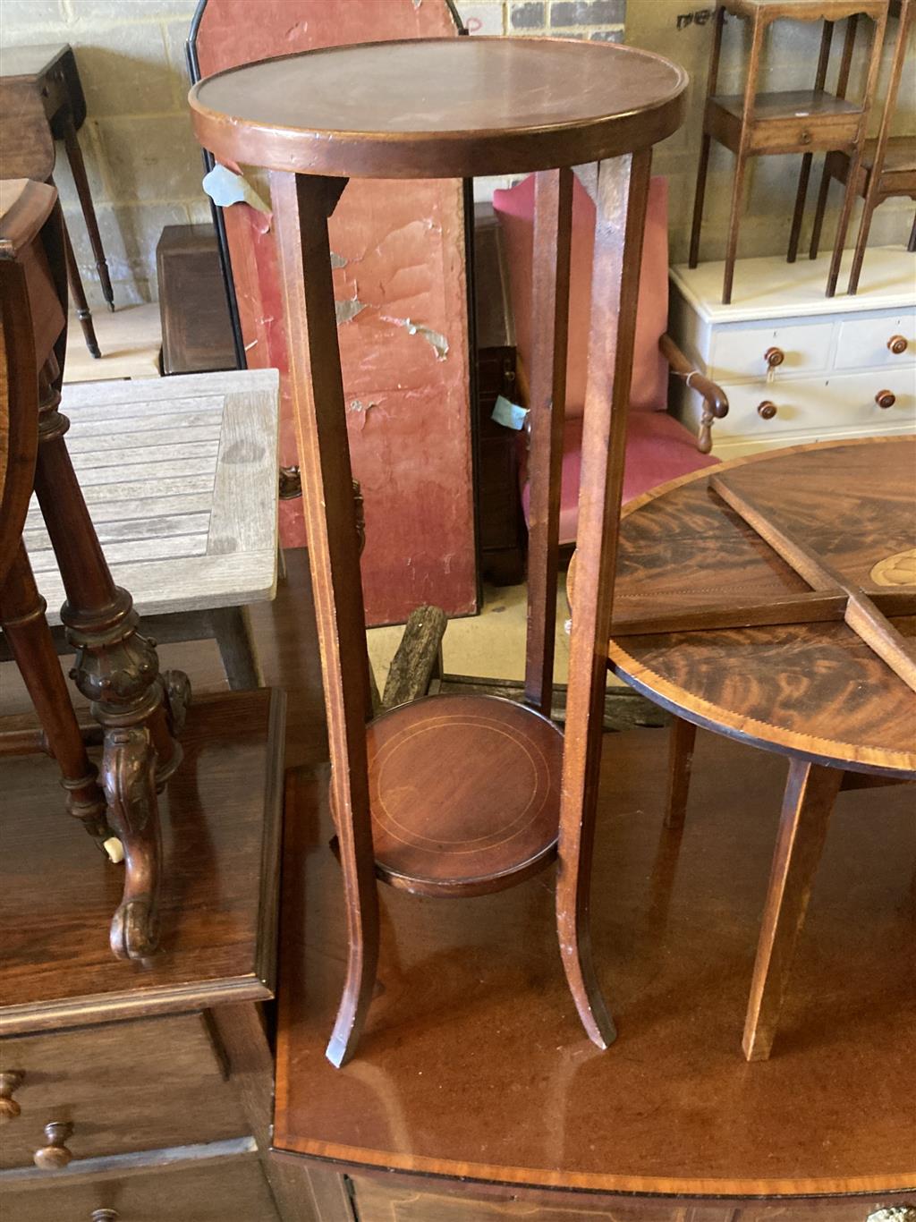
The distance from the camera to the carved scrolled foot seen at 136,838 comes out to 4 feet.
